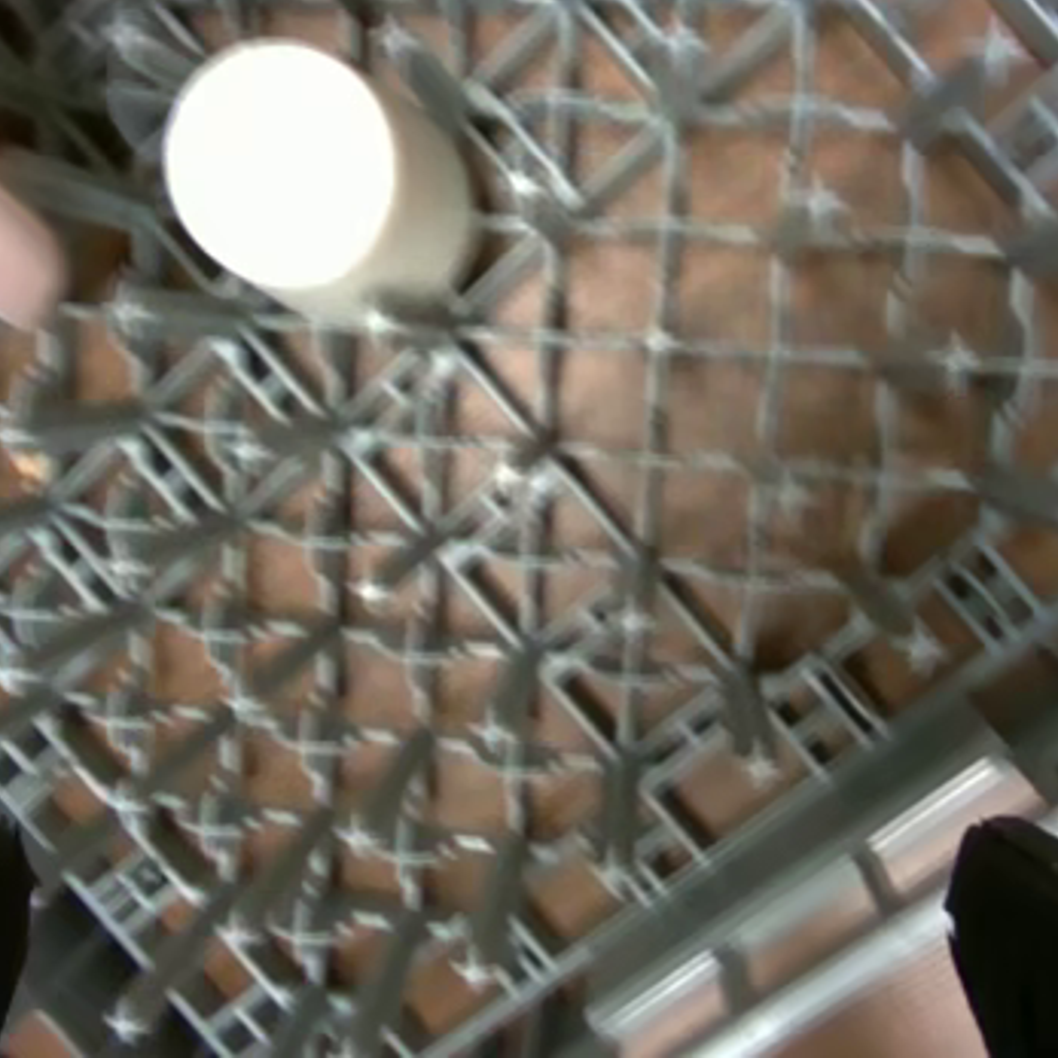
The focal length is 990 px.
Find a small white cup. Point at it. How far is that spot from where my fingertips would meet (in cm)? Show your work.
Where the fingertips would meet: pixel (487, 868), depth ~ 9.5 cm
Small white cup: pixel (318, 184), depth ~ 24.1 cm
Forward = object depth - fingertip depth = 24.1 - 9.5 = 14.6 cm
Right of the fingertips ~ -4.1 cm
Down from the fingertips ~ -11.3 cm
Distance = sqrt(forward**2 + right**2 + down**2) = sqrt(14.6**2 + (-4.1)**2 + (-11.3)**2) = 18.9 cm
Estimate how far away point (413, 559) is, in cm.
33.9
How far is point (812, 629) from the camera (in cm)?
34.1
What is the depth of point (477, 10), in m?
0.33
